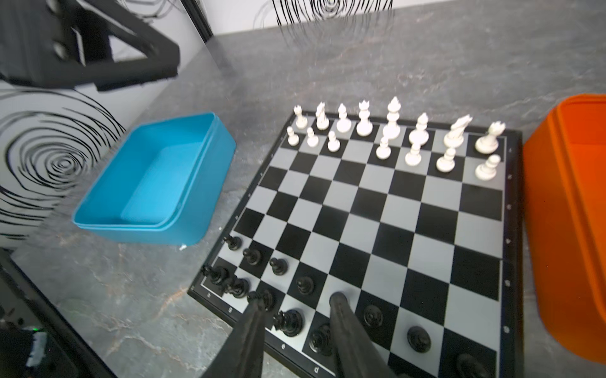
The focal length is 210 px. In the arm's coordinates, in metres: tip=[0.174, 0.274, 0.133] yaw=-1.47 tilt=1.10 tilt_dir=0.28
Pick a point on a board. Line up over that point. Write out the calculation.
Board: at (393, 213)
Spot straight below the gripper: (339, 325)
Error right in the image ≈ 0.068 m
Error up in the image ≈ 0.090 m
Image right, in the arm's axes = (cos(yaw), sin(yaw)) = (cos(-1.47), sin(-1.47)) = (0.101, -0.995)
Image up, in the arm's axes = (-sin(yaw), cos(yaw)) = (0.995, 0.101)
Move = error right × image right + error up × image up = 0.068 × (0.101, -0.995) + 0.090 × (0.995, 0.101) = (0.096, -0.059) m
New position = tip + move = (0.174, 0.274) + (0.096, -0.059) = (0.270, 0.215) m
Length of the move = √(0.096² + (-0.059)²) = 0.113 m
Lined up already (within 0.02 m)? 0.113 ≥ 0.02, so no
